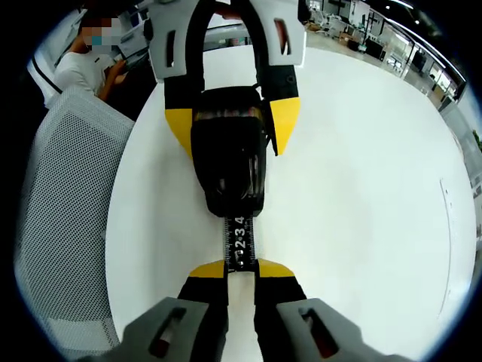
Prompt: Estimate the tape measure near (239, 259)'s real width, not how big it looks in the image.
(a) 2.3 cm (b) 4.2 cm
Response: a

